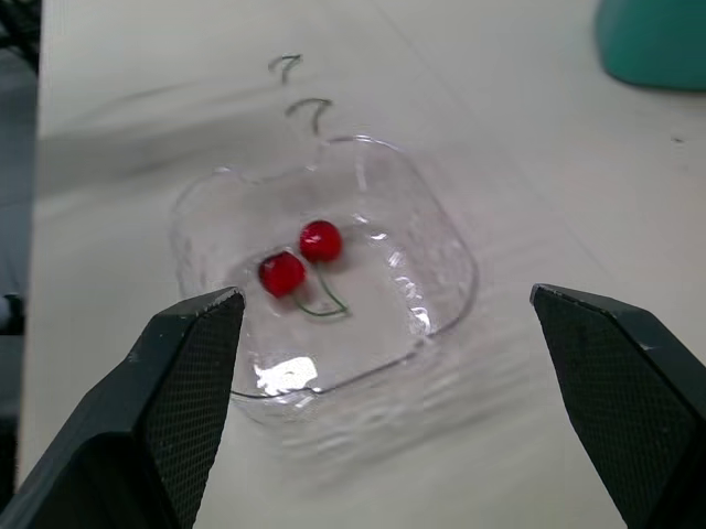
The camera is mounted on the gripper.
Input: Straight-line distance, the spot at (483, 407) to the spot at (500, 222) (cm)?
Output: 14.7 cm
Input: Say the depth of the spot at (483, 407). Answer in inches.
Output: 9.9 in
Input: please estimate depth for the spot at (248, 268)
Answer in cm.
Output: 31.2 cm
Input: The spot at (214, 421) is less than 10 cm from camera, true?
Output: Yes
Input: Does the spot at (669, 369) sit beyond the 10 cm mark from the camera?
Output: No
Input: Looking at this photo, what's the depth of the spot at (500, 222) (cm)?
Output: 33.1 cm
